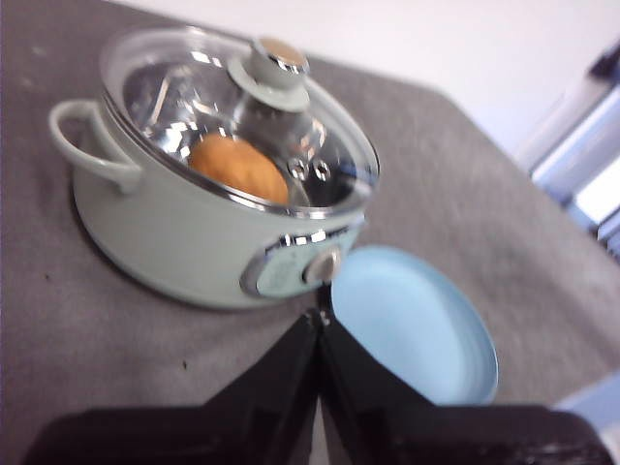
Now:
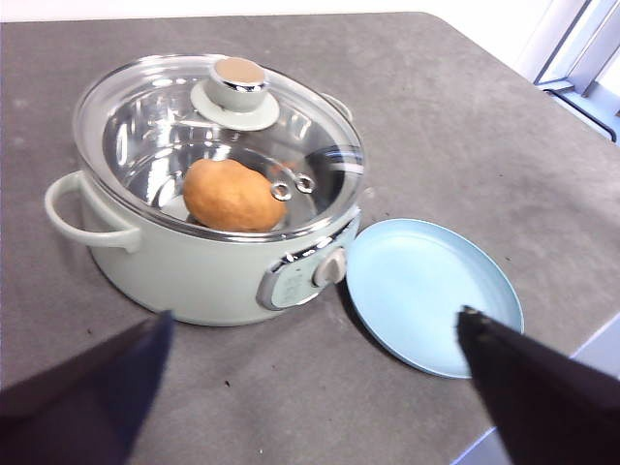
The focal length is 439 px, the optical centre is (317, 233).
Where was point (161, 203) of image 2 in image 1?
hidden
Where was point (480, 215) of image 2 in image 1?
[466, 271]
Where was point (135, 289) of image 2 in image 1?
[113, 240]
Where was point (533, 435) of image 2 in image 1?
on the gripper
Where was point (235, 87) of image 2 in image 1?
[276, 61]
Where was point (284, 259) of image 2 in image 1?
[281, 239]
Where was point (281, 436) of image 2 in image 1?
hidden
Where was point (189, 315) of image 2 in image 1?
[163, 281]
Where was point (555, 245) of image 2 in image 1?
[533, 317]
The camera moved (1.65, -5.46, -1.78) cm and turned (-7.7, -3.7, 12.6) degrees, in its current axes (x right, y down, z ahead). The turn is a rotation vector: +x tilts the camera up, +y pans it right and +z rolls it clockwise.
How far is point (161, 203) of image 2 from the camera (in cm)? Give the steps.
In image 1: hidden, so can't triangulate
Depth by eye ~ 43.2 cm
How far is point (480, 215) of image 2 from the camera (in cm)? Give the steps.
In image 1: (466, 271)
Lens distortion: small
Corrected for the turn = (466, 271) rotated by (7.7, 3.7, -12.6) degrees = (497, 175)
Parallax in y = 175 - 215 = -40 px
Pixels from centre = 175 - 233 = -58 px
Depth = (focal length * move down - pixels from centre * move ahead) / parallax = (439 * (-5.46) - (-58) * (-1.78)) / (-40) = (-2396.94 - 103.24) / (-40) = -2500.18 / (-40) = 62.5 cm
